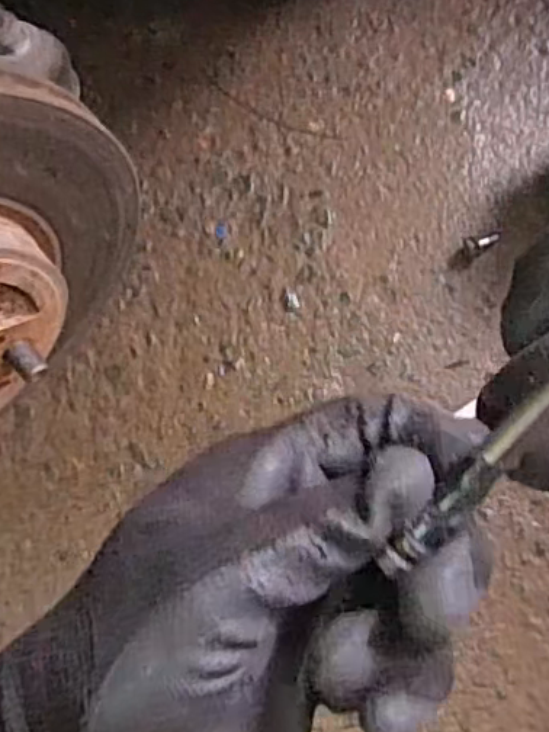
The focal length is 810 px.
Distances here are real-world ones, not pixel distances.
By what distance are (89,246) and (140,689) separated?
232mm

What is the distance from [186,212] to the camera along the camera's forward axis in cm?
66.9

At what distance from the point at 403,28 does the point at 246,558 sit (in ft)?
1.95

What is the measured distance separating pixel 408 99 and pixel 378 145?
5.1cm

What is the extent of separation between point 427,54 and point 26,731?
605mm

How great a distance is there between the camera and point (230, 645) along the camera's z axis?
0.20 meters

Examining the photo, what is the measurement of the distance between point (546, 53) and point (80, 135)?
487 mm

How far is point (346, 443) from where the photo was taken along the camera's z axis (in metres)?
0.23

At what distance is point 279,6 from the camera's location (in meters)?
0.70

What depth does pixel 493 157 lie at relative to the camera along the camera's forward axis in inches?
25.19

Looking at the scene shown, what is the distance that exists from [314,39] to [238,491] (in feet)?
1.84

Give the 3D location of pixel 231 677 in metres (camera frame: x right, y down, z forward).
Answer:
(-0.009, 0.073, 0.201)

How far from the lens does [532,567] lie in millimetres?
583

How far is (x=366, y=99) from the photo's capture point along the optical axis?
26.24 inches

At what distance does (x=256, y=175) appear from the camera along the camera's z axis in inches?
26.21

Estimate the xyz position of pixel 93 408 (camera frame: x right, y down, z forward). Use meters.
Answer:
(-0.137, 0.030, 0.650)

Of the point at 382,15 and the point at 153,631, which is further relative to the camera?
the point at 382,15

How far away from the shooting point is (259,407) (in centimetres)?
63.4

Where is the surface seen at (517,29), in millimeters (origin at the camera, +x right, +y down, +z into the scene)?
(210, -291, 658)

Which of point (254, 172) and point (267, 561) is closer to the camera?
point (267, 561)

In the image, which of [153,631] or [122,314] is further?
[122,314]
